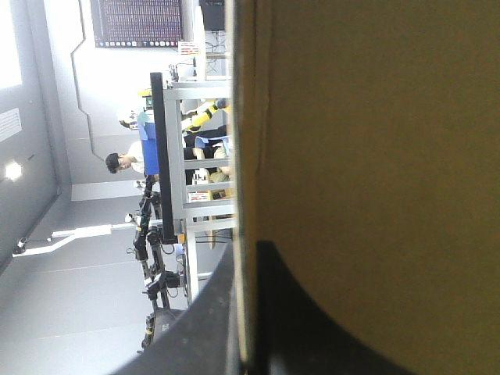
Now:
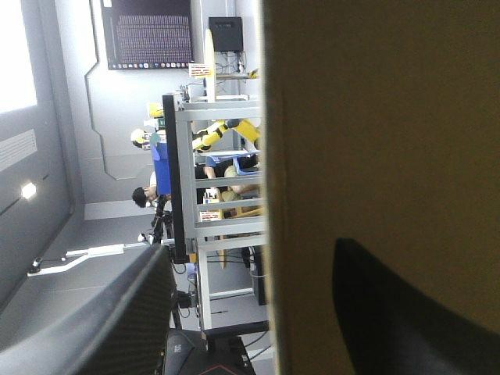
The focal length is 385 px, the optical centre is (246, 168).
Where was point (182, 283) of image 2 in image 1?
[170, 263]
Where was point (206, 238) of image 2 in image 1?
[195, 219]
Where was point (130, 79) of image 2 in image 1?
[118, 57]
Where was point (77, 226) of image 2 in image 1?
[64, 208]
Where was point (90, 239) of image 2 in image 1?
[77, 220]
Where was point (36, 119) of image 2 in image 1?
[20, 97]
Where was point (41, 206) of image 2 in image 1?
[27, 187]
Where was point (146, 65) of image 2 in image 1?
[134, 43]
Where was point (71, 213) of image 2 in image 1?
[58, 194]
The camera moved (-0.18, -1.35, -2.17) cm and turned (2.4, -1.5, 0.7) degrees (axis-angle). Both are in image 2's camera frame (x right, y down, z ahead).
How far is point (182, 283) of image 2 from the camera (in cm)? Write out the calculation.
In image 1: (170, 263)
Lens distortion: small
With the camera's turn undone = (170, 263) rotated by (-2.4, 1.5, -0.7) degrees = (181, 281)
Parallax in y = 281 − 283 = -2 px, too small to triangulate
Depth ≈ 328.8 cm
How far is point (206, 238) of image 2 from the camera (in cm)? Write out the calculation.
In image 1: (195, 219)
Lens distortion: small
With the camera's turn undone = (195, 219) rotated by (-2.4, 1.5, -0.7) degrees = (206, 236)
Parallax in y = 236 − 238 = -2 px, too small to triangulate
Depth ≈ 265.3 cm
